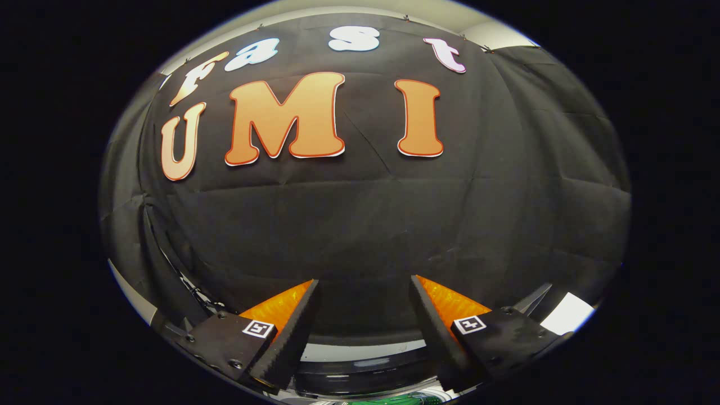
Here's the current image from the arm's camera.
### Find the depth of the black cloth wall located at x=360, y=224. Report lengths in centimeters.
59.1

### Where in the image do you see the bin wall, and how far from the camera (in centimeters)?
No bin wall in this image.

